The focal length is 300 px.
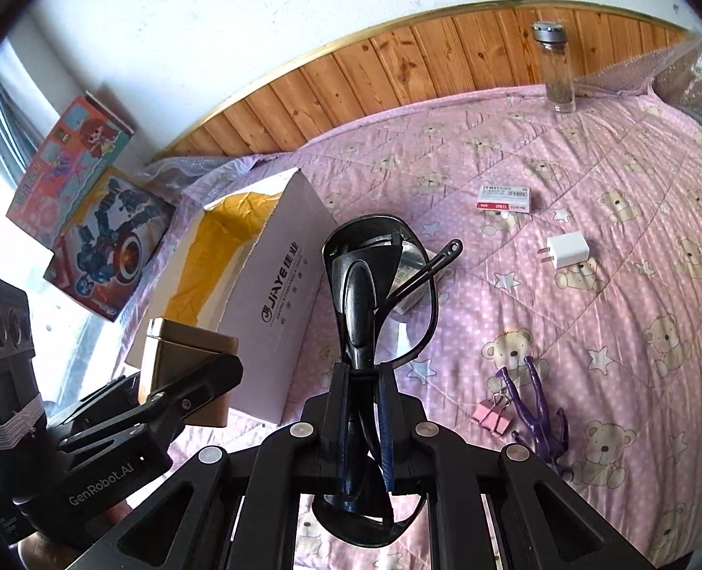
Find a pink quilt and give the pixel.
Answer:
(618, 245)

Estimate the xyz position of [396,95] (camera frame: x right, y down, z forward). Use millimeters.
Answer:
(101, -441, 583)

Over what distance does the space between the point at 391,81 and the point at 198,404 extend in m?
0.697

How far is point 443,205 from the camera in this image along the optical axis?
0.384m

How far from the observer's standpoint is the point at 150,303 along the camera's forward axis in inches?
14.88

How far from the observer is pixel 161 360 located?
0.396 feet

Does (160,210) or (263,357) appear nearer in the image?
(263,357)

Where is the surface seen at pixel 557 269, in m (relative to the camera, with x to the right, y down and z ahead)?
(0.218, -0.019, 0.260)

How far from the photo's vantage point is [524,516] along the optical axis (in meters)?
0.041

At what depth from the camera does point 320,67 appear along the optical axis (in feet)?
1.807

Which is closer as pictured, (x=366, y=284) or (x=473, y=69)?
(x=366, y=284)

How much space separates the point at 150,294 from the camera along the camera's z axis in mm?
671

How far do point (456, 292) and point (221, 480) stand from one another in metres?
0.287

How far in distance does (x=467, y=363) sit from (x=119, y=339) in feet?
2.791

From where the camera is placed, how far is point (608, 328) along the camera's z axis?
198mm

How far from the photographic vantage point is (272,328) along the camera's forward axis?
12.28 inches

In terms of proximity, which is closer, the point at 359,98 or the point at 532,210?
the point at 532,210

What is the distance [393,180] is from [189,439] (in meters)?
0.519
